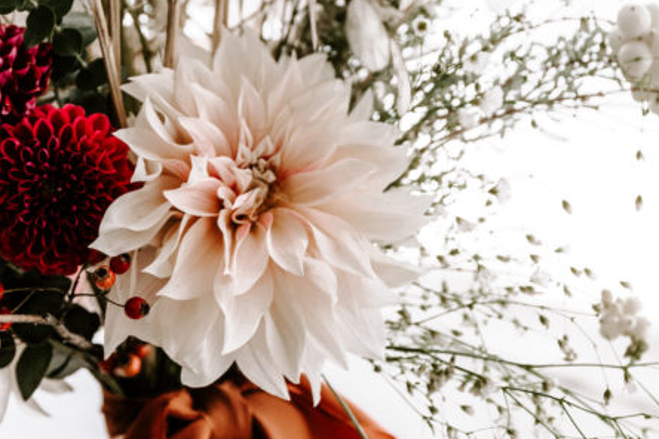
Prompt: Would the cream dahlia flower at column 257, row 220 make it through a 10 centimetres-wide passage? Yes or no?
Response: No.

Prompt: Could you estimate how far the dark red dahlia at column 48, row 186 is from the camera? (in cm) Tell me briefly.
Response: 63.5 centimetres.

